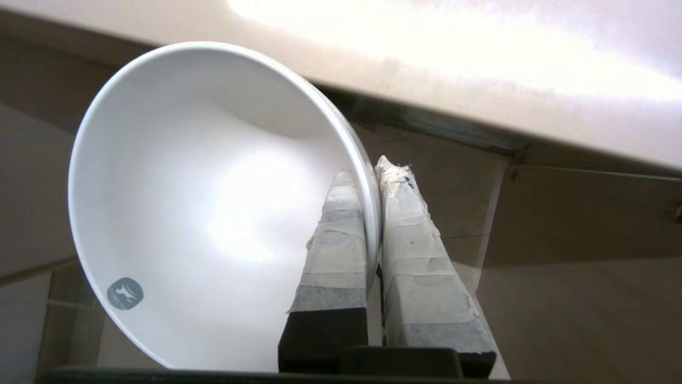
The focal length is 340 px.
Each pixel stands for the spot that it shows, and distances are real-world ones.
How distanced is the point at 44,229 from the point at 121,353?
60.2 centimetres

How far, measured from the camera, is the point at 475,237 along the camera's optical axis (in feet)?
3.576

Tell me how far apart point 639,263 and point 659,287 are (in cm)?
3.8

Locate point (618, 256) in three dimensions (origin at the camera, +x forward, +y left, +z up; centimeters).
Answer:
(41.7, -33.6, -7.7)

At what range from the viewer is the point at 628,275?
0.392 metres

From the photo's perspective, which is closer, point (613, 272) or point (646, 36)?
point (646, 36)

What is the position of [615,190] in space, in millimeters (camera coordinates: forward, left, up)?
(443, -354, 4)

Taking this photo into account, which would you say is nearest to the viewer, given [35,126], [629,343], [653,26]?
[653,26]

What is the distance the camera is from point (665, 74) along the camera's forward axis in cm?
18.3

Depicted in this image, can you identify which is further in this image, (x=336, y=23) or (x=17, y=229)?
(x=17, y=229)

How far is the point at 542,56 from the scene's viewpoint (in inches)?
7.59

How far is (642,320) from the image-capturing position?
14.17 inches

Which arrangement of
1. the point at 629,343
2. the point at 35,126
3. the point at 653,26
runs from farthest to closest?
1. the point at 35,126
2. the point at 629,343
3. the point at 653,26

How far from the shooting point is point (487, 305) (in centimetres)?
94.0

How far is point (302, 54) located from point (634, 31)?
0.606ft

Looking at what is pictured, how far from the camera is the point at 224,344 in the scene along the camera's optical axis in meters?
0.139

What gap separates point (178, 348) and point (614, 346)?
47.5cm

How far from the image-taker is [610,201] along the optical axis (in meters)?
0.450

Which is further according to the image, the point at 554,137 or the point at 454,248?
the point at 454,248

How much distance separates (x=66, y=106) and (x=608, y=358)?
1357 millimetres

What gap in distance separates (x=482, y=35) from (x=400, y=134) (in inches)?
36.40

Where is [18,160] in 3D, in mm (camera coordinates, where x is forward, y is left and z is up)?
(929, 880, 90)

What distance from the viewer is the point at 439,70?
20.3 centimetres
